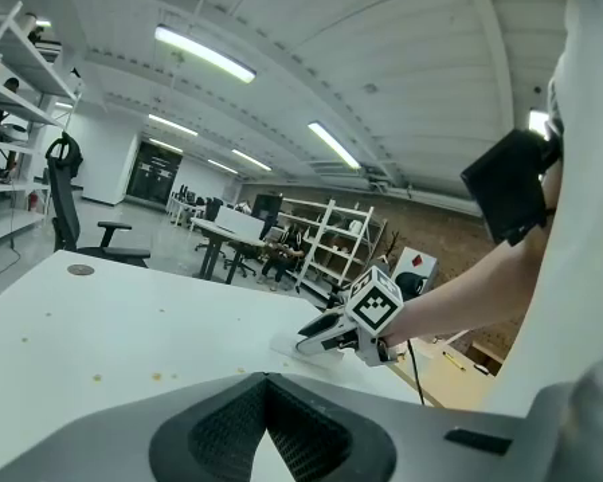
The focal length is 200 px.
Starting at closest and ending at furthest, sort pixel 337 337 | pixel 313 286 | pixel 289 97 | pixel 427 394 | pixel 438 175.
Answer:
pixel 337 337, pixel 427 394, pixel 289 97, pixel 438 175, pixel 313 286

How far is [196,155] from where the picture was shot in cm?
549.0

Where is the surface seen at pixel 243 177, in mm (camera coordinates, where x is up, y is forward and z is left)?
(2004, 6158, 1729)

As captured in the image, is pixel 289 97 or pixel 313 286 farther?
pixel 313 286

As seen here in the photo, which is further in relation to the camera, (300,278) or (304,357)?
(300,278)

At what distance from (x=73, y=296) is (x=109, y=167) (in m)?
6.60

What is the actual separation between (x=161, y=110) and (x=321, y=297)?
5784 mm

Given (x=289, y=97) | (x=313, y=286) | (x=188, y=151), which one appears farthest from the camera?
(x=188, y=151)

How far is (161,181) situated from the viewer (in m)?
5.37

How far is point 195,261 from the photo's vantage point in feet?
9.75

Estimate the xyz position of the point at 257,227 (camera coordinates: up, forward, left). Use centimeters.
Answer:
(15.6, 222.9, 48.2)

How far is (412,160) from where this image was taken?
326.1 cm

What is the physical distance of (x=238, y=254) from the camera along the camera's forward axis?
2.58 meters

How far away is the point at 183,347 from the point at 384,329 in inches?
12.74

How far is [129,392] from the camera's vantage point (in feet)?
0.42

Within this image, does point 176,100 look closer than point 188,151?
Yes

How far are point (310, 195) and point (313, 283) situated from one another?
2.66 m

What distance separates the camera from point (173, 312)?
31.5cm

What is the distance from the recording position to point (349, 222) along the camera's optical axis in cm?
439.9

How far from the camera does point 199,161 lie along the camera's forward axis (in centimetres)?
556.0

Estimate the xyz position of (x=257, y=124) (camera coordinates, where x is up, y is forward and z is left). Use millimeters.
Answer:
(2377, 3874, 804)

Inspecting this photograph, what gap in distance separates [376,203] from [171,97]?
15.738 ft

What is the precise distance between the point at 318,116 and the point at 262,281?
2.86 meters
